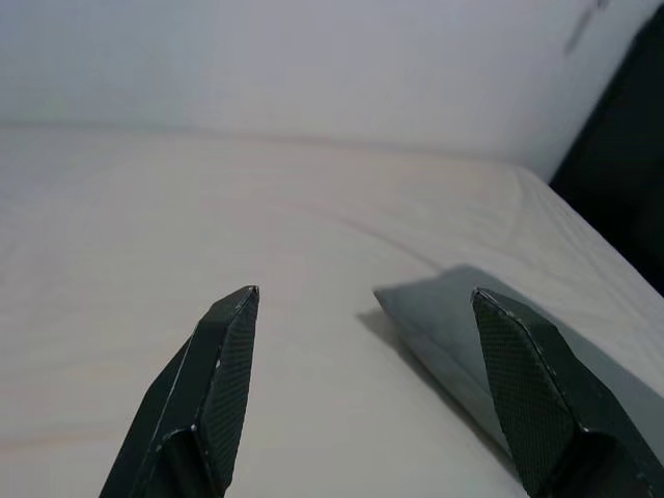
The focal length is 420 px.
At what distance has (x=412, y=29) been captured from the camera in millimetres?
891

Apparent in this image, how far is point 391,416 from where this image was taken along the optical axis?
0.488 m

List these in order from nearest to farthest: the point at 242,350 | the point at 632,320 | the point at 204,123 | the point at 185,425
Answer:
the point at 185,425 → the point at 242,350 → the point at 632,320 → the point at 204,123

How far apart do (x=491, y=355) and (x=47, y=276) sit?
1.916 ft

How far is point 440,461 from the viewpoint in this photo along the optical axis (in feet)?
1.518

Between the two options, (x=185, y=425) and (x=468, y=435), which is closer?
(x=185, y=425)

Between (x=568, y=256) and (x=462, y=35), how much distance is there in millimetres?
527

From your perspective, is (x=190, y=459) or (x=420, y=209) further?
(x=420, y=209)

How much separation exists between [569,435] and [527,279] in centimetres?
78.6

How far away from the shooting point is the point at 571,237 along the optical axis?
35.98 inches

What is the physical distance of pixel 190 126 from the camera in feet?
3.065

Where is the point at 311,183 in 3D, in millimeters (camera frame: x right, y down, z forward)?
(-39, -125, 852)

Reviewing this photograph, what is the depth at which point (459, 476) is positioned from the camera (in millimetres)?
456

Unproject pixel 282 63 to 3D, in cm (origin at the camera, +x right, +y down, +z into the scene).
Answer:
(-10.2, -38.4, 88.8)

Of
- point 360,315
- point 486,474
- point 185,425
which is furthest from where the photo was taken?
point 360,315

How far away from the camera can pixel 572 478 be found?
71 mm

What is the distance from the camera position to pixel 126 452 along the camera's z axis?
6.4cm

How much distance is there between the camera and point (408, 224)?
822mm

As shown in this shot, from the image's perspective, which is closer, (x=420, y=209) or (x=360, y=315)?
(x=360, y=315)

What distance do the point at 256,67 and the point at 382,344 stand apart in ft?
2.098

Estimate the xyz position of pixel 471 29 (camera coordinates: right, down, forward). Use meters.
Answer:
(0.308, -0.472, 0.914)
